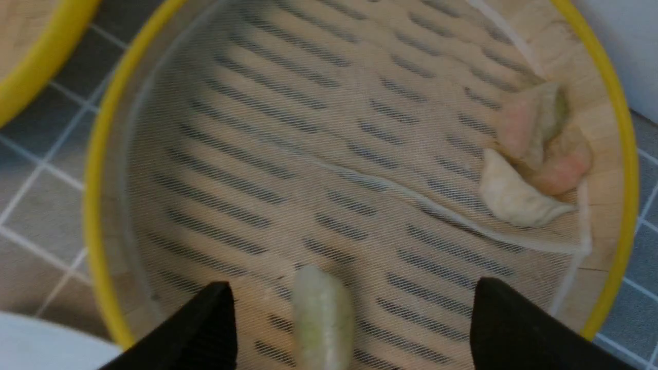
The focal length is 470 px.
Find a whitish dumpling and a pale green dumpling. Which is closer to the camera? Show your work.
Whitish dumpling: pixel (517, 203), depth ≈ 27.2 cm
Pale green dumpling: pixel (323, 311), depth ≈ 24.3 cm
Comparison: 24.3 < 27.2
Closer to the camera: pale green dumpling
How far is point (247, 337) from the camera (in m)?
0.252
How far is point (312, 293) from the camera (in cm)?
24.6
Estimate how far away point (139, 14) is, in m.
0.264
